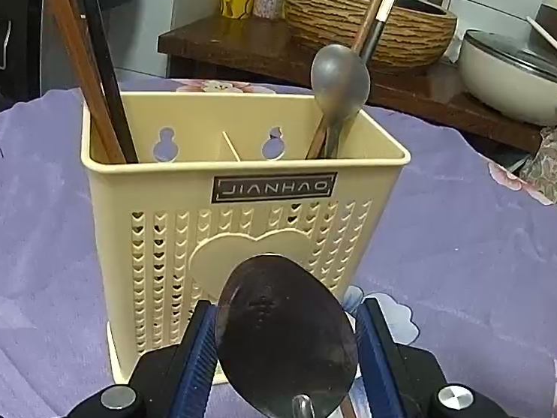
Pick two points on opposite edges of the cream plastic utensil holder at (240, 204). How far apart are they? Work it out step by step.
Real size ~ 13.4 cm
Edge pixels: (95, 240), (392, 192)
Size in pixels = sqrt((392 - 95)**2 + (240 - 192)**2) = 301 px
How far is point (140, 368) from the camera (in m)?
0.095
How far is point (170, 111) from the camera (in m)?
0.223
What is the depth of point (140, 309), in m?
0.205
